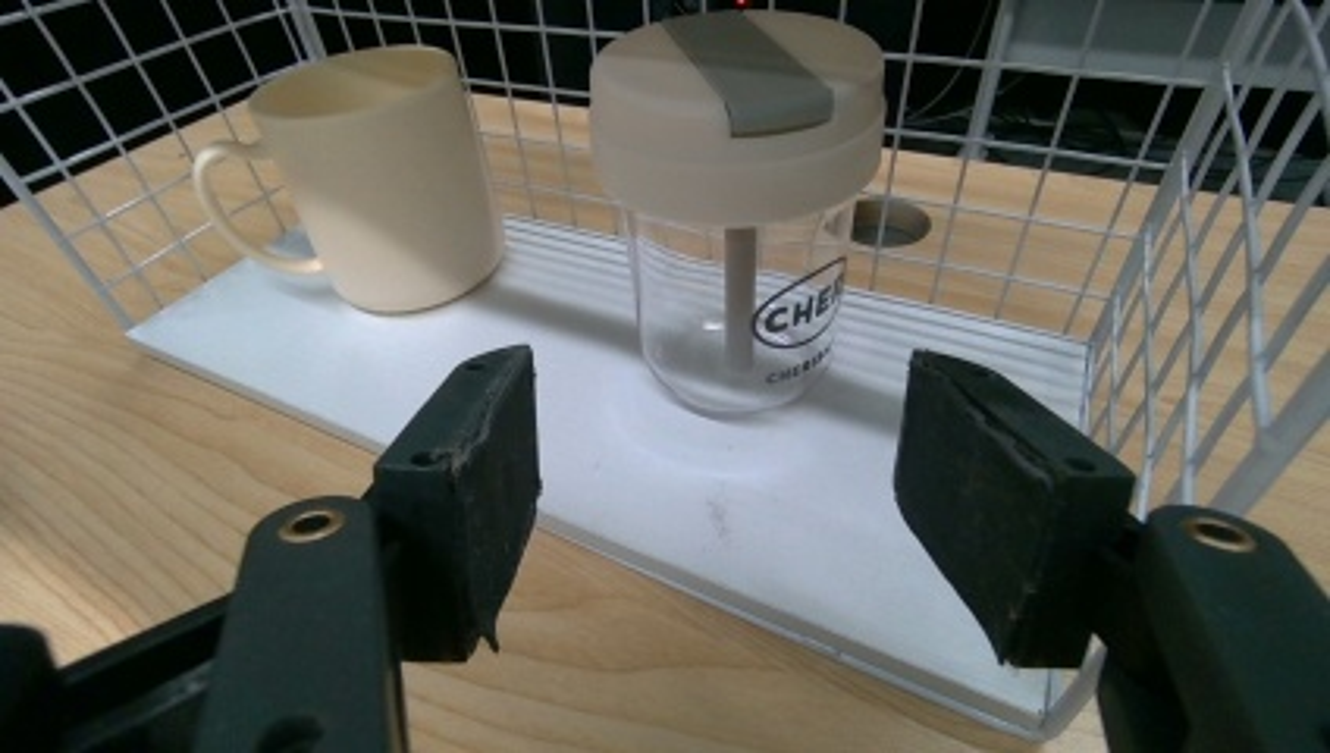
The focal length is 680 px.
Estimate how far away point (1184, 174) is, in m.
0.20
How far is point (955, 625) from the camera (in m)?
0.18
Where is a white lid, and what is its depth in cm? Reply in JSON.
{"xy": [691, 174], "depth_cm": 16.8}
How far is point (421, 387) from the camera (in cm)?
26.9
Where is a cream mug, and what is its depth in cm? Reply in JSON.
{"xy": [362, 117], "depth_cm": 24.3}
